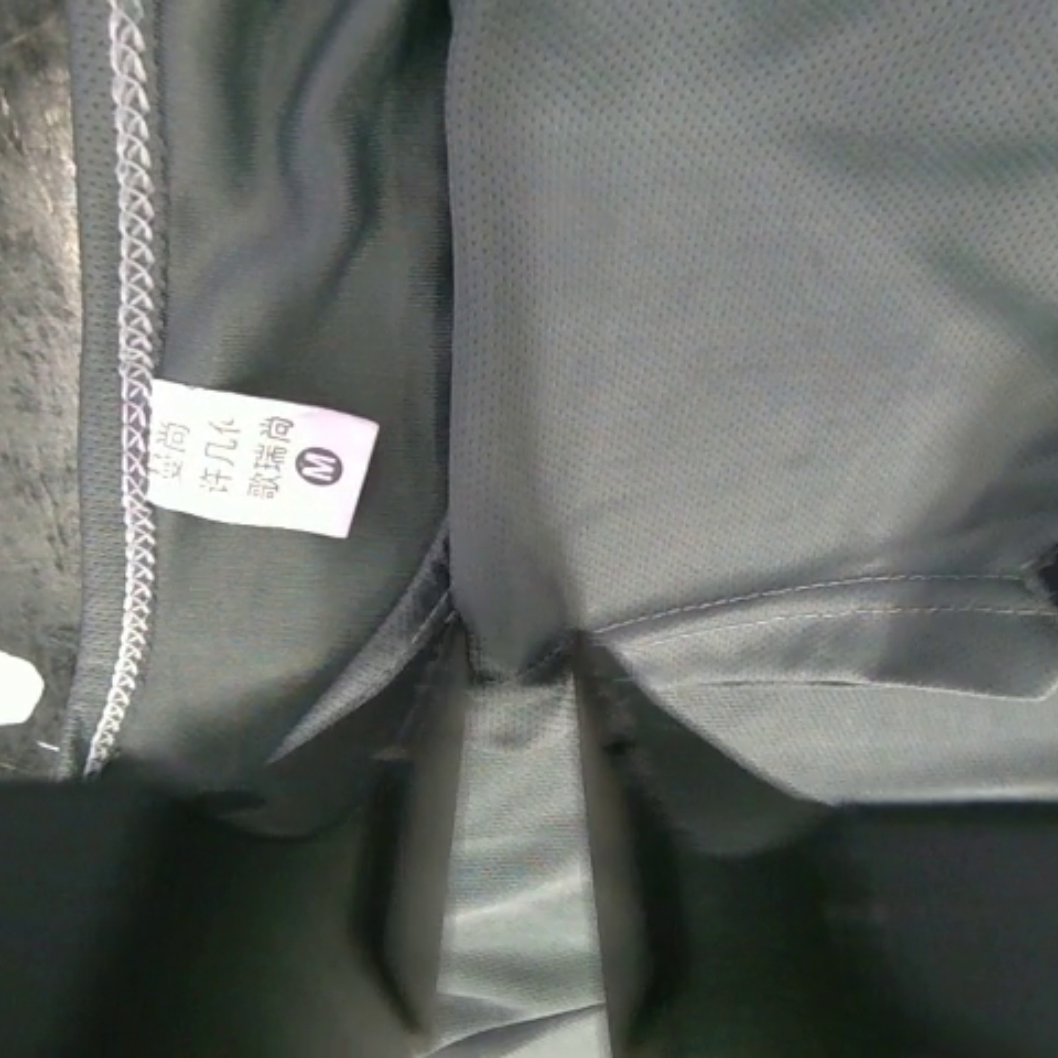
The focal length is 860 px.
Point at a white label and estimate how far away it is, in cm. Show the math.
Pixel: (241, 461)
Endpoints: (151, 443), (361, 481)
Size in the image = sqrt((361 - 151)**2 + (481 - 443)**2) = 213 px
Actual size ~ 3.1 cm
Distance from the camera = focal length * actual size / size in the image = 860 * 3.1 / 213 = 12.5 cm
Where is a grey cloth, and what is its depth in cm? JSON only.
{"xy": [843, 309], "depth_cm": 13.3}
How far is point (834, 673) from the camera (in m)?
0.180
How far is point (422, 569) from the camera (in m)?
0.148
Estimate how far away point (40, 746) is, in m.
0.153
